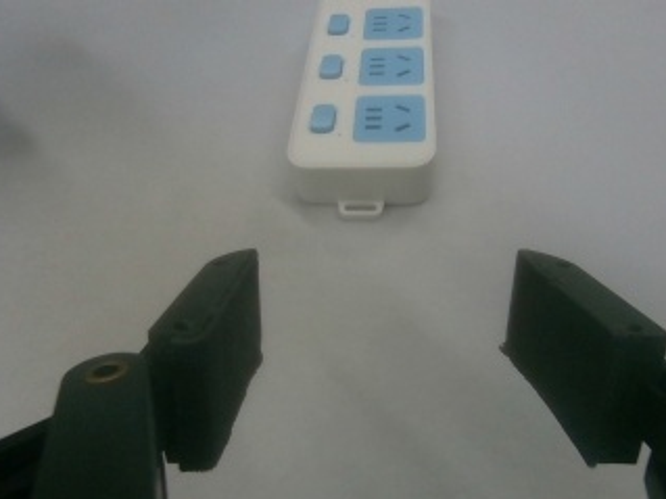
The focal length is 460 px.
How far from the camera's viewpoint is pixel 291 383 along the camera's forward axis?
187 millimetres

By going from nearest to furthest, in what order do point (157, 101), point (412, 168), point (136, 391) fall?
point (136, 391), point (412, 168), point (157, 101)

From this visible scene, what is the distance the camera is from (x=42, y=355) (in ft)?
0.673

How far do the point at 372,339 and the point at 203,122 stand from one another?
0.175 meters

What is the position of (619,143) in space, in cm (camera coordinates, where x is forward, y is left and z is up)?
(23.9, -15.4, 5.8)

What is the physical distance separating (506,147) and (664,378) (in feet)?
0.652

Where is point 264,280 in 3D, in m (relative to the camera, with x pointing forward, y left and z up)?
(0.215, 0.032, -0.015)

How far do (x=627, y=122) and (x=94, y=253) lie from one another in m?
0.295

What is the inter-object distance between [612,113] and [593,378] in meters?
0.235

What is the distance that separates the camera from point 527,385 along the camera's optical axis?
176 mm

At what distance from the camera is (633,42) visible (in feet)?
0.934

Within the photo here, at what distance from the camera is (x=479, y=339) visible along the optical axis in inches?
7.41

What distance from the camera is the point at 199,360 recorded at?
7.0 cm

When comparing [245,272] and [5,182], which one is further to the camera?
[5,182]

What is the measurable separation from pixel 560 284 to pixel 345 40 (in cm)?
22.6

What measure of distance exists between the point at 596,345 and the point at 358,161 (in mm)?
151

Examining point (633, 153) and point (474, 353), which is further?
point (633, 153)

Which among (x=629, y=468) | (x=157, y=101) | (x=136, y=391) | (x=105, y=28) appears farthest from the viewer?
(x=105, y=28)

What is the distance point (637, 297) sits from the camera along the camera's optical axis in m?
0.191

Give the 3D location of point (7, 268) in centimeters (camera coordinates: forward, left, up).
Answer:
(23.4, 16.6, -1.0)

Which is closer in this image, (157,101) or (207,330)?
(207,330)

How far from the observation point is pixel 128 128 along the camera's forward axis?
286 millimetres

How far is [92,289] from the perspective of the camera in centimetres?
22.2
